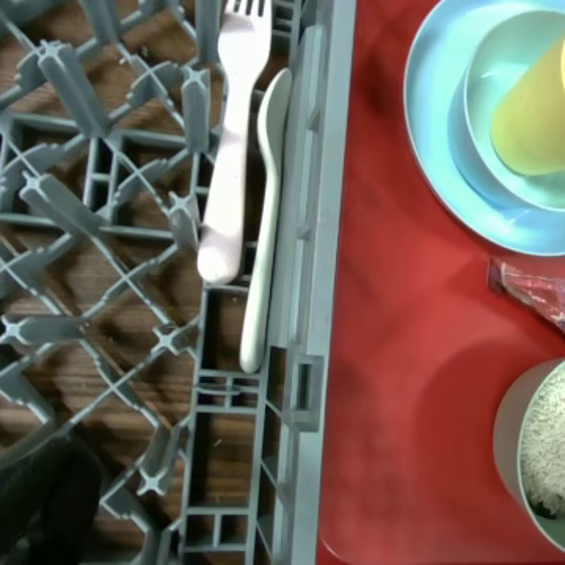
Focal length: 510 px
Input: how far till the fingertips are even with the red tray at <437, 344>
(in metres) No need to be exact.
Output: ~0.20m
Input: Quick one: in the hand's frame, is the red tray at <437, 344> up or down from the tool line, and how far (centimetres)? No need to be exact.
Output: down 10cm
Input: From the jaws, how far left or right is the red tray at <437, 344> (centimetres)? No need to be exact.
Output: right 6cm
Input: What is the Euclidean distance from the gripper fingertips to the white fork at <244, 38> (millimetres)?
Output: ~230mm
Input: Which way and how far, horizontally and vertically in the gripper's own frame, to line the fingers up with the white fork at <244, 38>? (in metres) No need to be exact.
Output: left 0.05m, up 0.07m
